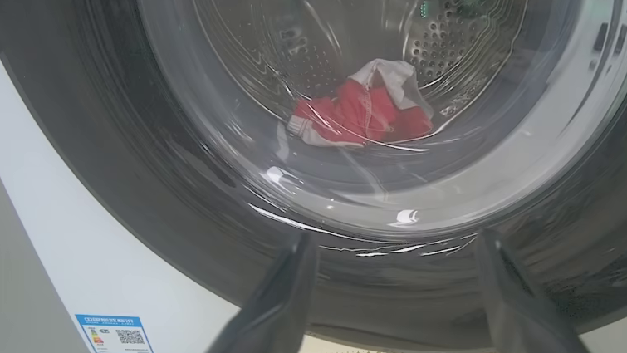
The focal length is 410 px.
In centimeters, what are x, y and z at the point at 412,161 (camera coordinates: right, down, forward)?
(9.7, -1.4, 39.4)

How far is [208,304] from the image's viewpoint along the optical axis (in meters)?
0.468

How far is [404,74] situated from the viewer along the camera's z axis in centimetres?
42.5

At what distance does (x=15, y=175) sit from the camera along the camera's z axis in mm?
391

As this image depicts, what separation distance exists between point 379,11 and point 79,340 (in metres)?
0.605

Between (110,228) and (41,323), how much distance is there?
1.198 ft

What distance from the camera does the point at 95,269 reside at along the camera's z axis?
1.466 ft

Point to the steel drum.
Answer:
[446, 45]

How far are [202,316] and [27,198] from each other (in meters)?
0.202

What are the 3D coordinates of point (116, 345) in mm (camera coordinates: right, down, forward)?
(-232, 204, 518)

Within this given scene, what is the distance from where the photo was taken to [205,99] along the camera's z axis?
0.361 m

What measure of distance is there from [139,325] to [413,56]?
0.426 m

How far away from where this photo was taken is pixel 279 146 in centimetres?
40.0

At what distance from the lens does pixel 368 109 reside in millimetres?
427

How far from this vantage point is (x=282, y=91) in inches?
16.61
